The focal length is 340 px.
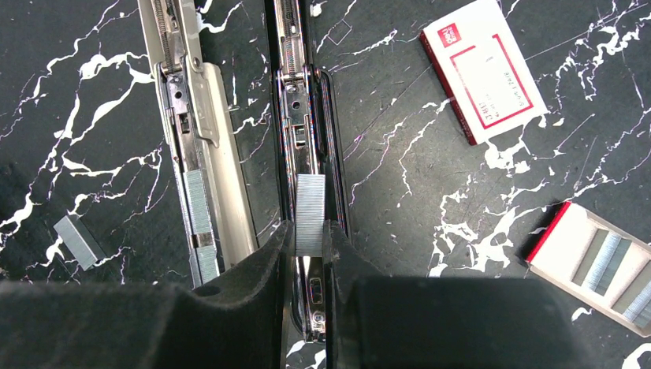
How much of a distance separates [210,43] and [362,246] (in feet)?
0.498

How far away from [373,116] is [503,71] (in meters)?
0.070

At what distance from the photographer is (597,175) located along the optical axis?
18.1 cm

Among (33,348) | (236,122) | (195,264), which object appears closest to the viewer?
(33,348)

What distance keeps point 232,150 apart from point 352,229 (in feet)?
0.277

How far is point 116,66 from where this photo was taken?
0.216 metres

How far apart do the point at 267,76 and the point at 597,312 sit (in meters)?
0.227

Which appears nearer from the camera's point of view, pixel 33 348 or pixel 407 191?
pixel 33 348

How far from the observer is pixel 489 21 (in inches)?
6.90

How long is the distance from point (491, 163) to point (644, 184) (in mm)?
78

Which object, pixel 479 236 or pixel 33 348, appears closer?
pixel 33 348

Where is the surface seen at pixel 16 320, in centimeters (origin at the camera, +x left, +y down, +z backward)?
(2.9, 1.3, -3.2)

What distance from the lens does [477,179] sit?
189mm

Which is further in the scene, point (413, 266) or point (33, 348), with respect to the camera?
point (413, 266)

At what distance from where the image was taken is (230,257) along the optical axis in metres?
0.194

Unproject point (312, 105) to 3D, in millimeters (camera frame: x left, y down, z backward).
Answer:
(6, -40, -171)

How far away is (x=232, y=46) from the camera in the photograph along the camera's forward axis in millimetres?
206

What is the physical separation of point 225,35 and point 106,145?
0.105 m

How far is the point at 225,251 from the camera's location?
188 millimetres

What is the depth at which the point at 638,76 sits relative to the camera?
17.7 cm

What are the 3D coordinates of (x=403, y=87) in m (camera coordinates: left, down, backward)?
(-0.044, -0.054, -0.193)

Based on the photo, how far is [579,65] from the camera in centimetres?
18.1

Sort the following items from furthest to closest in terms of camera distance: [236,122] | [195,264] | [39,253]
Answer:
[39,253]
[236,122]
[195,264]
